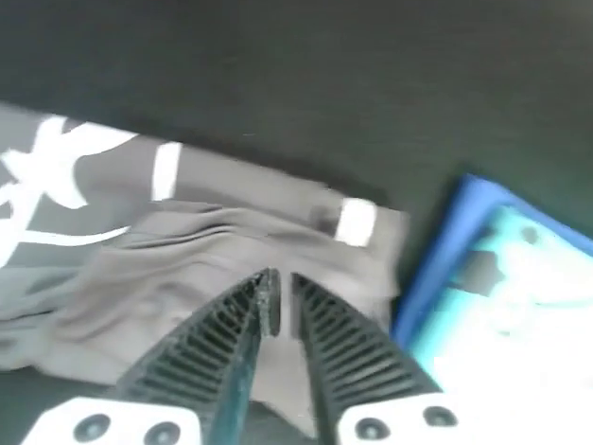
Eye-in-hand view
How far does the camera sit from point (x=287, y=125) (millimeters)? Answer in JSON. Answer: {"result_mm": 214}
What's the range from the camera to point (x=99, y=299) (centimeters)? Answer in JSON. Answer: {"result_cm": 16.0}
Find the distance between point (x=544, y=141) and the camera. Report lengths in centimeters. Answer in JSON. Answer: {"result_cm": 23.0}
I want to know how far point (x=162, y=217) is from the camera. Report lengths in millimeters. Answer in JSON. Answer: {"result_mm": 163}
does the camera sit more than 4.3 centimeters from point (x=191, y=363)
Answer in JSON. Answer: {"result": true}
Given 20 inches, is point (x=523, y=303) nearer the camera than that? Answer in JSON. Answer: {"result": true}
